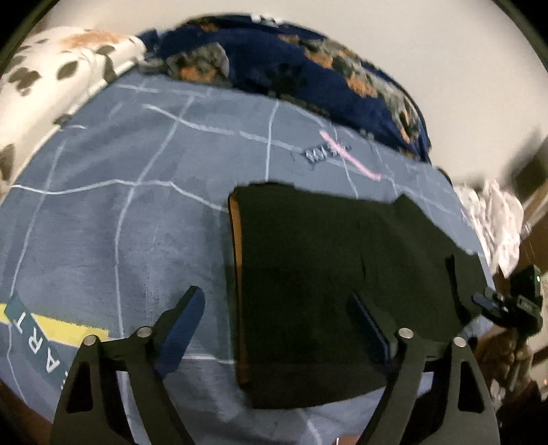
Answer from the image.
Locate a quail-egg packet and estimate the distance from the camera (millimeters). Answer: No quail-egg packet in view, so I can't say.
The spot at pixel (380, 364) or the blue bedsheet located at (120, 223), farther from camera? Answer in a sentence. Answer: I think the blue bedsheet located at (120, 223).
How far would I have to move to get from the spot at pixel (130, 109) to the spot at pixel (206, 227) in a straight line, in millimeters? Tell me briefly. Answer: 200 mm
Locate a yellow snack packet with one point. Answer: I can't tell, because I don't see any yellow snack packet.
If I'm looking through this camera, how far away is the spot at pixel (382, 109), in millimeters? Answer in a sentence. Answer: The camera is 357 mm from the spot at pixel (382, 109).
